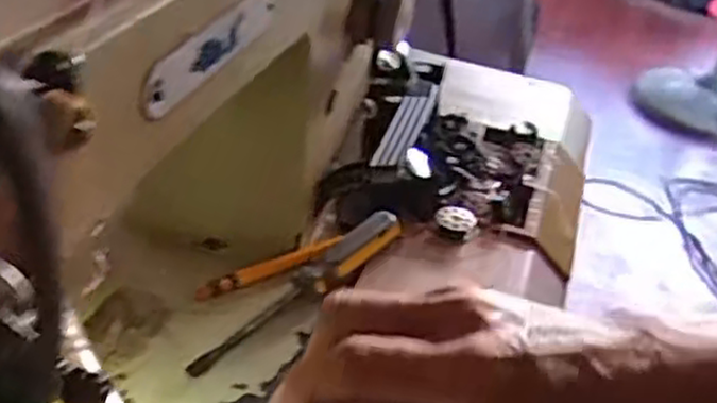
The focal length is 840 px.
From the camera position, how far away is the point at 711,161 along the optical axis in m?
2.60

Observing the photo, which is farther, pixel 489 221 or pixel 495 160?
pixel 495 160

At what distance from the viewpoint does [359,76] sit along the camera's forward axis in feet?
1.69

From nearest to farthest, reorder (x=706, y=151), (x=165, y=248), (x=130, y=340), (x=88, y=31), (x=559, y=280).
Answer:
(x=88, y=31)
(x=130, y=340)
(x=165, y=248)
(x=559, y=280)
(x=706, y=151)

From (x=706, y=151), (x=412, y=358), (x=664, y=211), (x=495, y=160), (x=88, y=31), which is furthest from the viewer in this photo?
(x=706, y=151)

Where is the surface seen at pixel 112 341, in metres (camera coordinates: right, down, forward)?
(-0.128, 0.073, 0.431)

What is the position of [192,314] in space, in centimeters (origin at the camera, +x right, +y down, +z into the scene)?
(-9.1, 6.2, 45.9)

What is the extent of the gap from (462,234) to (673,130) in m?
2.46

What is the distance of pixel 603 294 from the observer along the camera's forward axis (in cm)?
191.6

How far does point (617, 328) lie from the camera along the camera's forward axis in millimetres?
342

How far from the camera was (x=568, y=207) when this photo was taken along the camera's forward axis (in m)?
0.61

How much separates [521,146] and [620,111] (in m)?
2.29

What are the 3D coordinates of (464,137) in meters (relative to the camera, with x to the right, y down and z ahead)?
(0.080, -0.048, 0.635)

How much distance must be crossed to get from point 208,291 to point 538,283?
9.00 inches

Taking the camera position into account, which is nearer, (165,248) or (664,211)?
(165,248)

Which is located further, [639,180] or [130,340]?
[639,180]

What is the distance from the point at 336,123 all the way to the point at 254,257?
9.5cm

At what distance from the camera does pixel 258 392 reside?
41.5cm

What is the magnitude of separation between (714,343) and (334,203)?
10.22 inches

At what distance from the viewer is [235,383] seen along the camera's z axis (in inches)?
16.55

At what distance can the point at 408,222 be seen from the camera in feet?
1.81

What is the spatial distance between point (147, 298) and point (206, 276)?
3.8 cm

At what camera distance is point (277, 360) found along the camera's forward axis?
0.43 metres
